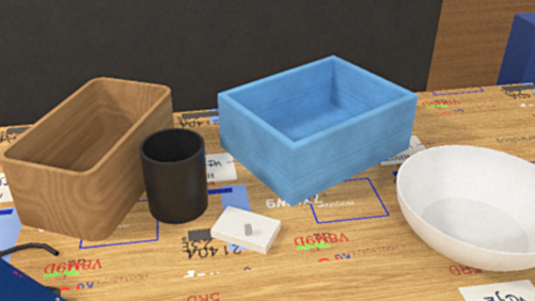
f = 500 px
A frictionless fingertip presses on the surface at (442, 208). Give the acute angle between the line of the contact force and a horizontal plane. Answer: 90 deg.
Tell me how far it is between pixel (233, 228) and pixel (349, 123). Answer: 0.183 metres.
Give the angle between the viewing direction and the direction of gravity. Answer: 55 deg.
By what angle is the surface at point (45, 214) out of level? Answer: 90 deg.
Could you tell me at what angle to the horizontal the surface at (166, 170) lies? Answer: 89 deg.
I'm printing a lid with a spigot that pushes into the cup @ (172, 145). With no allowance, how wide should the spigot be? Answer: 0.065 metres.
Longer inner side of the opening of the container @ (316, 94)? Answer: 0.188 metres.
